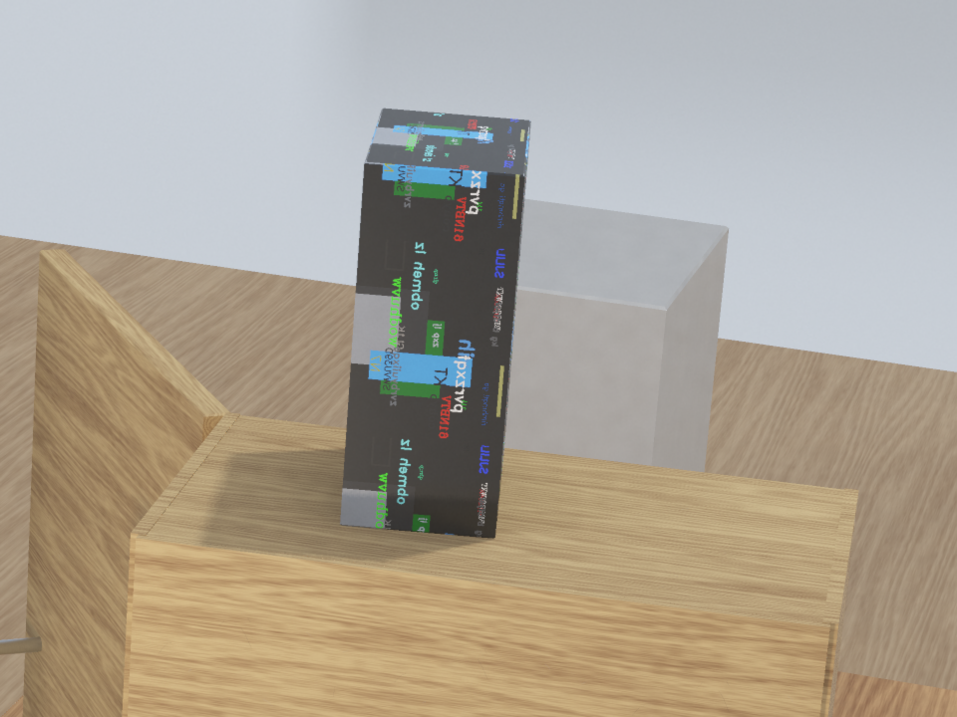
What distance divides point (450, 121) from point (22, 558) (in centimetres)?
319.5

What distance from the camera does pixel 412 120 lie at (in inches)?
53.21

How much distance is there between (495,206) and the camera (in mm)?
1278

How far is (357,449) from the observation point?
1.310 meters

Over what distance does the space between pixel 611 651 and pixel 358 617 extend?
0.336 ft

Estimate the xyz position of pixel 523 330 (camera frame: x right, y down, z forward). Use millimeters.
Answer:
(59, -37, 4163)

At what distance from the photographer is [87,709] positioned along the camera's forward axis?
64.77 inches

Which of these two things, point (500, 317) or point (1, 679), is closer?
point (500, 317)

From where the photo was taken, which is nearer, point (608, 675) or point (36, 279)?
point (608, 675)

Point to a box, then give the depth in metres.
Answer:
[434, 322], 1.293 metres

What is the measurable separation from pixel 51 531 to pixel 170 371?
22.3 centimetres

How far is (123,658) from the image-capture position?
1581 millimetres

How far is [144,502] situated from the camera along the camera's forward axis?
1.536 meters

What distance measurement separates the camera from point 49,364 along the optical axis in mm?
1681

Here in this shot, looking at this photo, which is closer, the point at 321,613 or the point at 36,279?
the point at 321,613

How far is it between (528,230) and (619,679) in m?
3.167

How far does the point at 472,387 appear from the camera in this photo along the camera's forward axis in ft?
4.268

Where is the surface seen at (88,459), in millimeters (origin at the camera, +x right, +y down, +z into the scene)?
(-197, 51, 1622)
